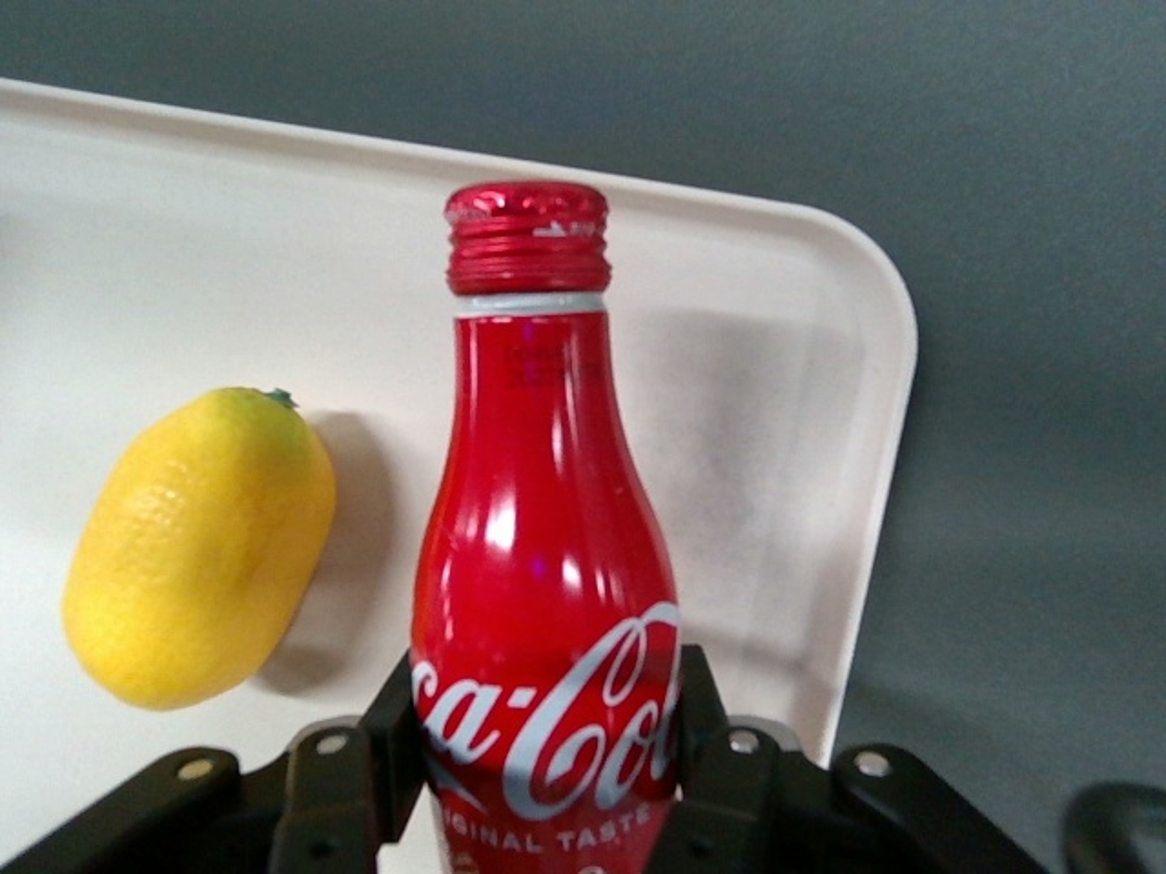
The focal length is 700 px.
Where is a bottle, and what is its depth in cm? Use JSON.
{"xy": [543, 654], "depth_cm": 11.0}
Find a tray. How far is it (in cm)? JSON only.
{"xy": [188, 254], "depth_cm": 21.2}
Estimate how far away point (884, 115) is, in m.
0.193
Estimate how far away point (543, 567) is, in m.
0.110
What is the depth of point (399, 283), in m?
0.204
